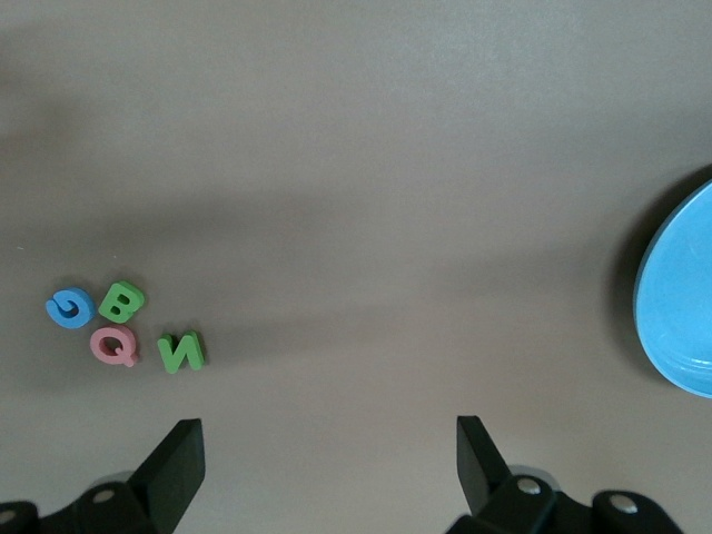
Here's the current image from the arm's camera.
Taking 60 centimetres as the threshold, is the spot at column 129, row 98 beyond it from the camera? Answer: no
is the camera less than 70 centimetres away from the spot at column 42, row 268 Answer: yes
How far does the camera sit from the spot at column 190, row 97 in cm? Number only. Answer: 29.3
